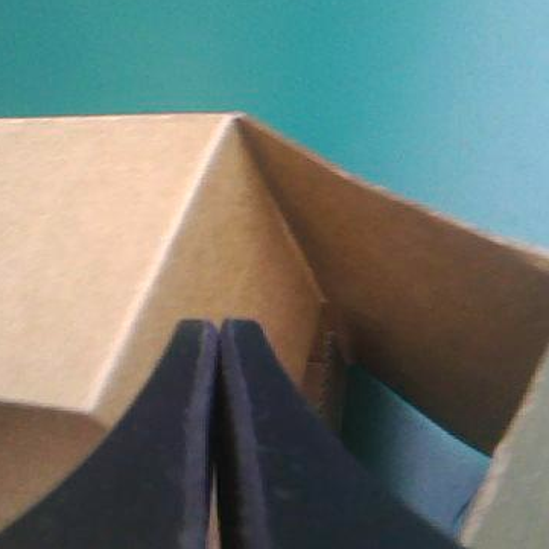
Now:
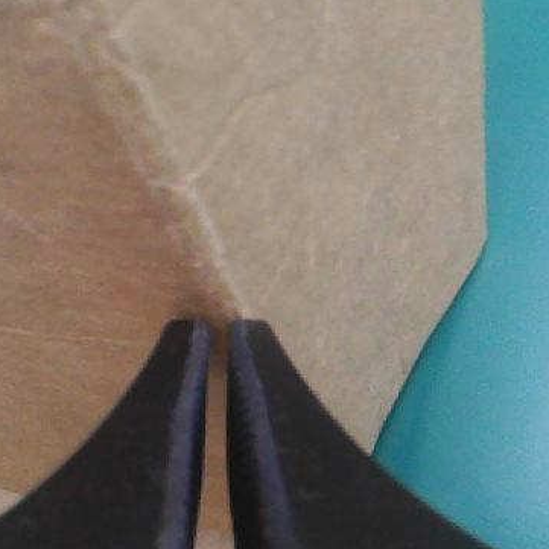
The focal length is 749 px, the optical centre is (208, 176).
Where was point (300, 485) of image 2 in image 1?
on the gripper
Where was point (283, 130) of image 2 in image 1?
hidden
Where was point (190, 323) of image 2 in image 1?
on the gripper
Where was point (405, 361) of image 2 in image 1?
hidden
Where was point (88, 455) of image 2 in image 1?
on the gripper
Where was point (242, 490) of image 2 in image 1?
on the gripper
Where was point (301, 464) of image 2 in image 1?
on the gripper
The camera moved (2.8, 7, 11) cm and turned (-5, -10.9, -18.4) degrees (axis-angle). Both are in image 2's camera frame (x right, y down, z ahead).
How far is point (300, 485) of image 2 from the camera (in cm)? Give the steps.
Same point in image 1: it moves with the camera, so can't triangulate
Estimated depth ≈ 7.4 cm
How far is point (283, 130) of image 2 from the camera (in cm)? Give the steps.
Same point in image 1: hidden, so can't triangulate
Estimated depth ≈ 12.0 cm
